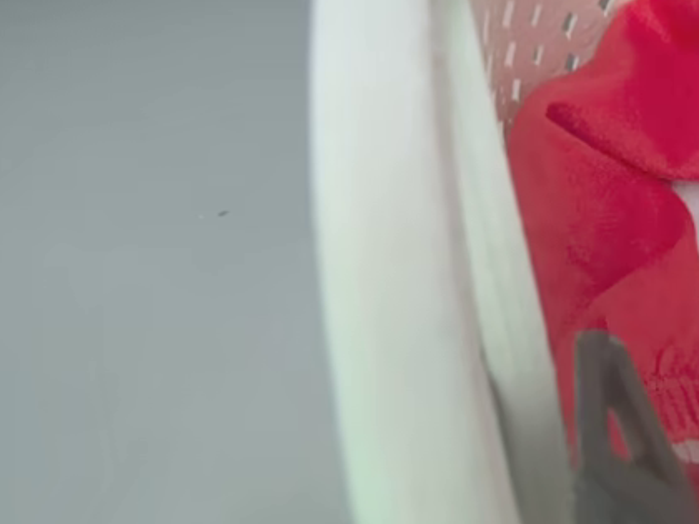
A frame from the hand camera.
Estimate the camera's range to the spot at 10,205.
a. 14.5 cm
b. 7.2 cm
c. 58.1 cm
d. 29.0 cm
d
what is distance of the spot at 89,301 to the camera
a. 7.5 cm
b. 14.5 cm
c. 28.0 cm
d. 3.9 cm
c
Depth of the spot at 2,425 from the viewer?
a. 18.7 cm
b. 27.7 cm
b
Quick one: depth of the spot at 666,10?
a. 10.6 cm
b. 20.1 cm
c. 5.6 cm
b
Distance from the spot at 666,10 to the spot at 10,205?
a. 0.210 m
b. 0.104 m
a
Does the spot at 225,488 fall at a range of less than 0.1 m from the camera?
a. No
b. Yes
a
